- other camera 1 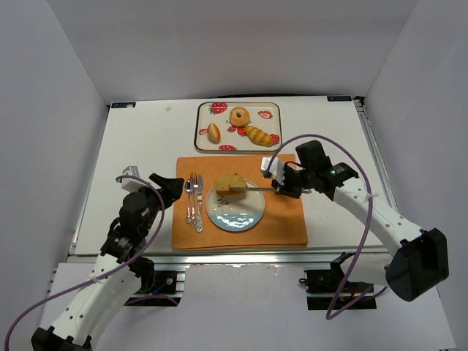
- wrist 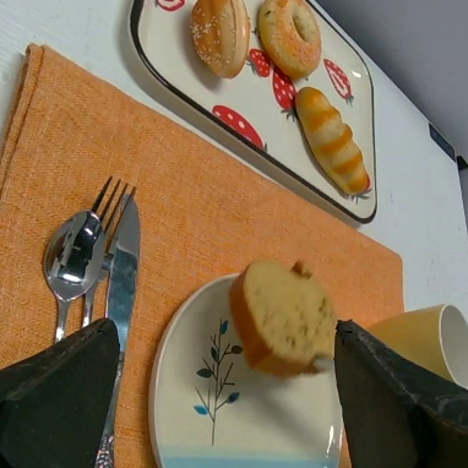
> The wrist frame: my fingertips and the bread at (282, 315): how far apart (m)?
0.189 metres
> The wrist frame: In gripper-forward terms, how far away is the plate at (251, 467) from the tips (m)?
0.035 metres
